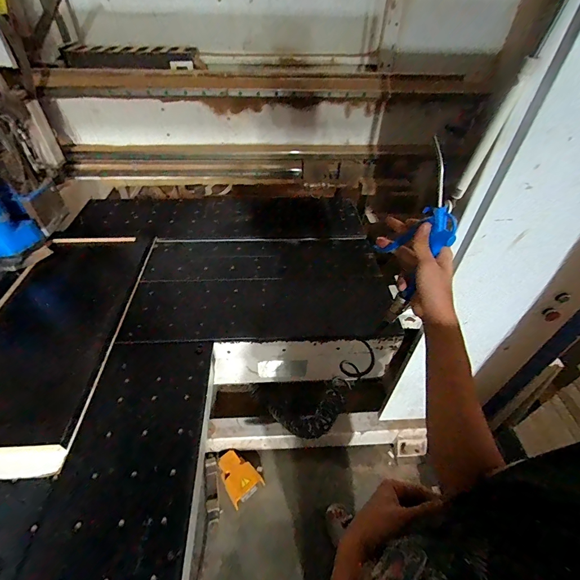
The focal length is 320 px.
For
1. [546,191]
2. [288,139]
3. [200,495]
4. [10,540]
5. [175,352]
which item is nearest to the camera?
[10,540]

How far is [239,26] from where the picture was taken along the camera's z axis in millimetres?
1211

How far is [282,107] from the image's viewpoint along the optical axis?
1.129 meters

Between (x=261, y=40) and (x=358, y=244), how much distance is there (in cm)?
89.0

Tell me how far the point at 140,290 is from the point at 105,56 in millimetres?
880

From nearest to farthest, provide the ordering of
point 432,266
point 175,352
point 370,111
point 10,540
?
point 432,266 < point 10,540 < point 175,352 < point 370,111

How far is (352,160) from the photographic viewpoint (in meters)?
1.311

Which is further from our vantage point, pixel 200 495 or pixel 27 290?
pixel 200 495

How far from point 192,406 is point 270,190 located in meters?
1.105

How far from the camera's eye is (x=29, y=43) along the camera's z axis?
103.4 cm

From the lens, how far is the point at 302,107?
113.4 centimetres

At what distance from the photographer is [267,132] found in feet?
3.990

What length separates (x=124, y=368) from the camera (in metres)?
0.800

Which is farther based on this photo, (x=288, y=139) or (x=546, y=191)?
(x=288, y=139)

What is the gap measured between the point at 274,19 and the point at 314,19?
15.3 cm

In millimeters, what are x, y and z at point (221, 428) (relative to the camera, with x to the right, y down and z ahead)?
(-301, 610, 1402)

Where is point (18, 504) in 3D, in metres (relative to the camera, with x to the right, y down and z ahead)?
(-0.500, 0.395, 0.589)

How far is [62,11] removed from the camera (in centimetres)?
113.1

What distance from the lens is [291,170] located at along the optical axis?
1355 mm

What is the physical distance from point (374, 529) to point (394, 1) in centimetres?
150.3

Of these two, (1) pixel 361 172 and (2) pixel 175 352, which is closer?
(2) pixel 175 352

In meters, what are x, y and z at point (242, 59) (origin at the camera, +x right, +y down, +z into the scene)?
(-0.187, -0.907, 1.255)

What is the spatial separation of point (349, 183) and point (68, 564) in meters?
1.387
